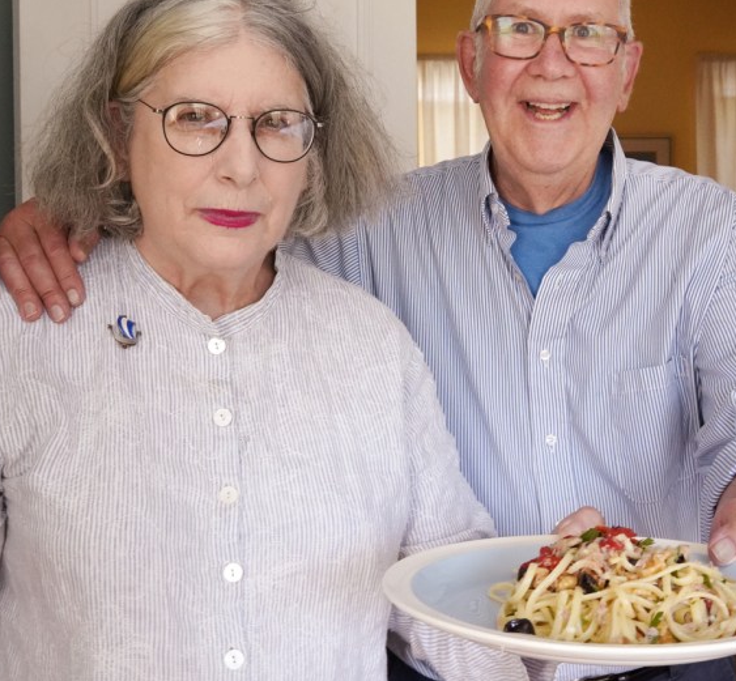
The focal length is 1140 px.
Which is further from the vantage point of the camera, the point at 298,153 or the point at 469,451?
the point at 469,451

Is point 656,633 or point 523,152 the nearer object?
point 656,633

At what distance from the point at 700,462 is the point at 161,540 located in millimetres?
930

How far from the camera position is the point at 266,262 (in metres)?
1.54

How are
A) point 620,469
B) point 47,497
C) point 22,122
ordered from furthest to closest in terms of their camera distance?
1. point 22,122
2. point 620,469
3. point 47,497

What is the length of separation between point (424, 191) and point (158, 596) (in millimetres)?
1028

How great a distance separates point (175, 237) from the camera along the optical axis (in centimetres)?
135

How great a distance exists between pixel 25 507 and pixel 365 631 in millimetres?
449

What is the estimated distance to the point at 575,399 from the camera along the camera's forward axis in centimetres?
185

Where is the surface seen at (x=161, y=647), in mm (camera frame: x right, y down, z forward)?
(-231, 344, 1275)

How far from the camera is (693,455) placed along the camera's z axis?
189cm

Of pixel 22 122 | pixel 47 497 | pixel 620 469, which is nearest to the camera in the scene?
pixel 47 497

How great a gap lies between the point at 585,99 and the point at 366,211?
0.49 metres

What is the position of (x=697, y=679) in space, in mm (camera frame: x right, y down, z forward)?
(534, 549, 1857)

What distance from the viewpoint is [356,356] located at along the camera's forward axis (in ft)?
4.86

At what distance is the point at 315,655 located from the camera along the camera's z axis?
1.36 m

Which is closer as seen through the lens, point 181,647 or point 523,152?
point 181,647

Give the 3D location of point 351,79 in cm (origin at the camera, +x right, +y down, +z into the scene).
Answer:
(-2, -36, 158)

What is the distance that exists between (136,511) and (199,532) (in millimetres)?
75

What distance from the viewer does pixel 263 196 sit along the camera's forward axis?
1.35m

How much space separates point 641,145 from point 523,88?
595 cm

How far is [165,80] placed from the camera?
4.40 ft

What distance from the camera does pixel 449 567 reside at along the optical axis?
4.54ft
